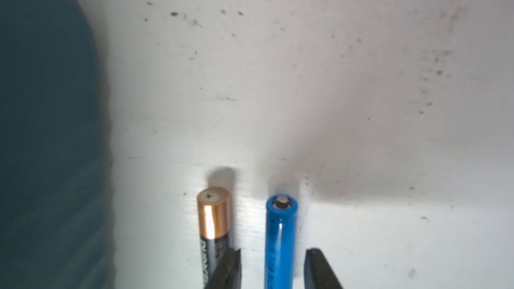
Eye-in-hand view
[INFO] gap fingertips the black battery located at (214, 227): 2.6 cm
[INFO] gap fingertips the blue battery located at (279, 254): 1.2 cm
